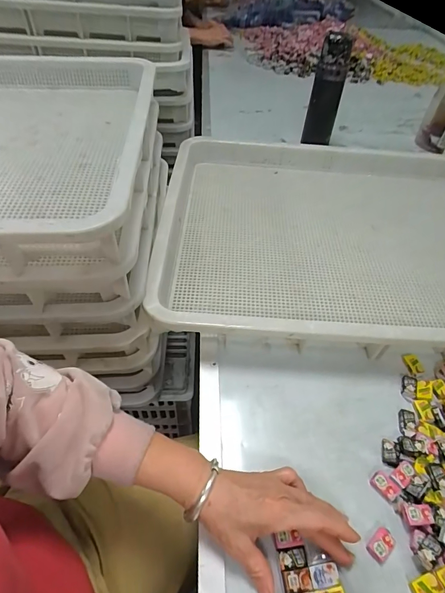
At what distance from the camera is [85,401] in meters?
0.311

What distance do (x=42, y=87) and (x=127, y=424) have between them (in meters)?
0.641

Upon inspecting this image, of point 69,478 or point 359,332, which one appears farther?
point 359,332

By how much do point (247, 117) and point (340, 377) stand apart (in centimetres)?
86.4

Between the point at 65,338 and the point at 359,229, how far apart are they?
516mm

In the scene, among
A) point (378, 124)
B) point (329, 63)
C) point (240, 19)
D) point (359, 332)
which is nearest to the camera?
point (359, 332)

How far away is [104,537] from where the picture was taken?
15.12 inches

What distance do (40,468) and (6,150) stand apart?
0.415 metres

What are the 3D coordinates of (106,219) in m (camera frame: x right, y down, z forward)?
(-0.109, -0.072, 0.329)

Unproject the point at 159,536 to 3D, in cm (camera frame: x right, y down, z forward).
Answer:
(-7.3, 27.9, 40.8)

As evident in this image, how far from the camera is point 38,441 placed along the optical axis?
291 mm

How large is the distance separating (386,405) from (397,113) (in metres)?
1.003

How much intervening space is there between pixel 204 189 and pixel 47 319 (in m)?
0.424

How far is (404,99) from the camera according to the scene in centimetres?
115.5

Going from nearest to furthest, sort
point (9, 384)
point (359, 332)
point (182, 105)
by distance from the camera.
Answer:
point (9, 384), point (359, 332), point (182, 105)

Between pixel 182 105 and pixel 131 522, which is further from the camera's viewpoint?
pixel 182 105

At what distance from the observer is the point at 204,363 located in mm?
462

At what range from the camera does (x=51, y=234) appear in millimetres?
318

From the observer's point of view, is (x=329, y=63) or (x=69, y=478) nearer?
(x=69, y=478)

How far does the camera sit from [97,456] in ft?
1.010

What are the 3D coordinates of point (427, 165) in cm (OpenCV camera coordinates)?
(43.0, -27.4, 73.8)

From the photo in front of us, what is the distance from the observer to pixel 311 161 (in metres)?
0.748

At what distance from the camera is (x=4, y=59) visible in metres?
0.624
